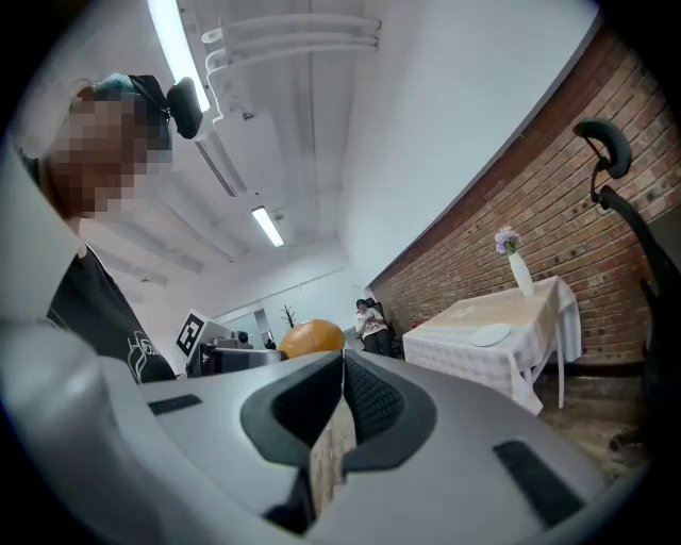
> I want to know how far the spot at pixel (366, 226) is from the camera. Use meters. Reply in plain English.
The camera is separated from the spot at pixel (366, 226) by 2.464 meters.
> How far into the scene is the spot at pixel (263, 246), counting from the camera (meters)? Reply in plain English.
Along the camera's viewing axis, the spot at pixel (263, 246) is 4.056 meters out.
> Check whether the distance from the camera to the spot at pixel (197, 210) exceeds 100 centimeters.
Yes
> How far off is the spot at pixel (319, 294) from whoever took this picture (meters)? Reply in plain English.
Seen from the camera, the spot at pixel (319, 294) lies at a depth of 3.870 meters.
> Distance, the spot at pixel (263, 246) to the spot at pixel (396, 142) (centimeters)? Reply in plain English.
The straight-line distance between the spot at pixel (263, 246) and the spot at pixel (396, 142) is 392.3 centimeters.
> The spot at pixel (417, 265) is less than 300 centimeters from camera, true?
Yes
